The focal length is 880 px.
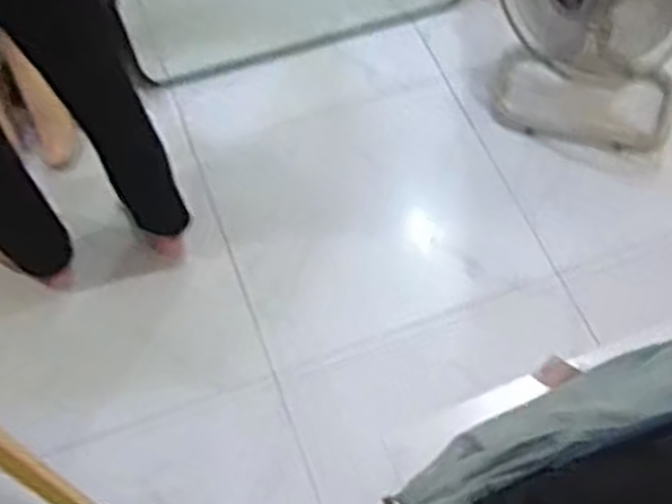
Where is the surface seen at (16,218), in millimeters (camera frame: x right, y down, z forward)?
(-578, -54, 1761)

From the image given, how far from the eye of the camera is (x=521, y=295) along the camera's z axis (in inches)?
64.84

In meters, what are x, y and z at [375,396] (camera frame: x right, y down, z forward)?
(0.076, 0.264, 1.591)

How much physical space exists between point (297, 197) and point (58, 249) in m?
0.49

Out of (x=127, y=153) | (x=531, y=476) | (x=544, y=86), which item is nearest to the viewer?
(x=531, y=476)

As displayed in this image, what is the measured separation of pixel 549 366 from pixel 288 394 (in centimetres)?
54.9

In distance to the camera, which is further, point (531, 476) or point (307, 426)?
point (307, 426)

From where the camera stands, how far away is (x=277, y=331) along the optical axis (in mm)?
1732

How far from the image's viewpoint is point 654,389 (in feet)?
3.52

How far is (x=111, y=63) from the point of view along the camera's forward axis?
1.66 metres

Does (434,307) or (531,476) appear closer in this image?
(531,476)

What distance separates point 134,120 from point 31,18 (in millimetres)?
233

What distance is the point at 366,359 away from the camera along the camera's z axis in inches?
64.74

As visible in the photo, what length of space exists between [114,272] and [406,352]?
0.61 m

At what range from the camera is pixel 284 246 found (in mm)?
1864

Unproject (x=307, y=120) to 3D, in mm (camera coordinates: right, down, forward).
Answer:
(-53, -297, 2094)

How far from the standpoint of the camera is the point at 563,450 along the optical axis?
3.405 ft

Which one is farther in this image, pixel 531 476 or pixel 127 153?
pixel 127 153

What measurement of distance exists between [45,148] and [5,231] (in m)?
0.37

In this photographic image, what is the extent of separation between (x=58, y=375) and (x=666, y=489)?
117.2 centimetres

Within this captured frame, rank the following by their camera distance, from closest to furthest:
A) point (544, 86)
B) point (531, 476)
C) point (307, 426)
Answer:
point (531, 476)
point (307, 426)
point (544, 86)

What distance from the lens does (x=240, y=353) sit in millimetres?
1723

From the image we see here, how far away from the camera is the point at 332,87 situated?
214.0cm
